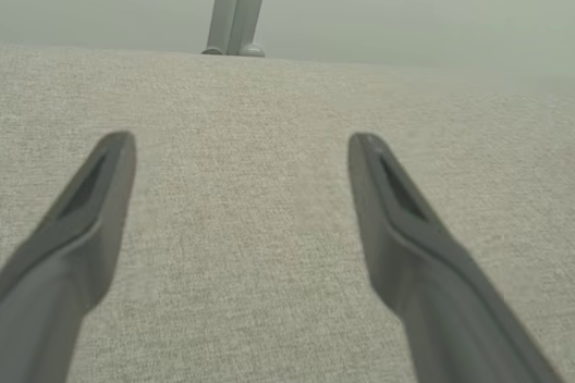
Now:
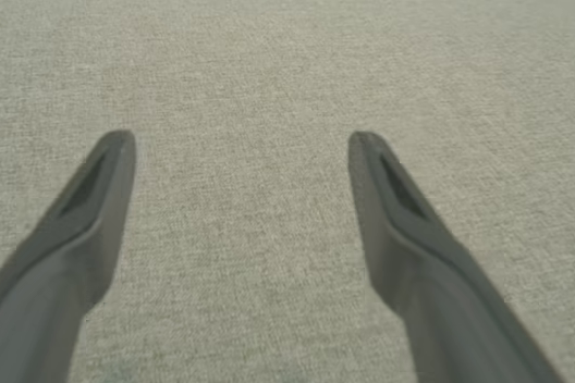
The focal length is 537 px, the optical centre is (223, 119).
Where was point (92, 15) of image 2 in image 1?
[26, 72]
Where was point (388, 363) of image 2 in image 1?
[209, 366]
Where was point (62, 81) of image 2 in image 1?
out of view
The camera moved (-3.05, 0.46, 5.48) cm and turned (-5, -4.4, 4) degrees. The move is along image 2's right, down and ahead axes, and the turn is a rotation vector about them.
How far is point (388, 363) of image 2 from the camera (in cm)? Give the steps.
In image 1: (209, 366)
Lens distortion: small
Without the rotation = (209, 366) rotated by (5, 4.4, -4) degrees = (265, 311)
Parallax in x = 265 - 388 = -123 px
Pixels from centre = 265 - 223 = 42 px
Depth = (focal length · move right - pixels from centre · move ahead) / parallax = (537 · (-3.05) - 42 · 5.48) / (-123) = (-1637.85 - 230.16) / (-123) = -1868.01 / (-123) = 15.2 cm
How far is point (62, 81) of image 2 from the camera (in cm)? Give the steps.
In image 1: out of view, so can't triangulate
Estimated depth ≈ 24.1 cm
